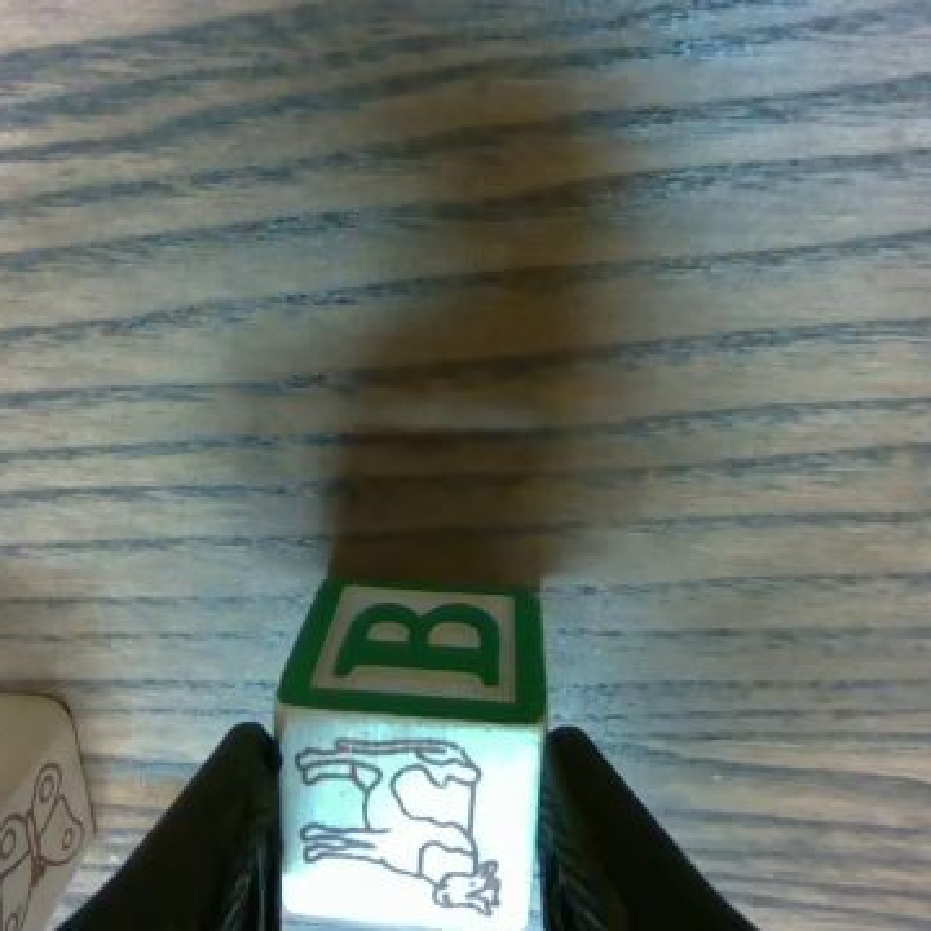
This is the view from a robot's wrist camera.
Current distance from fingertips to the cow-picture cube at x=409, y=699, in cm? 1.3 cm
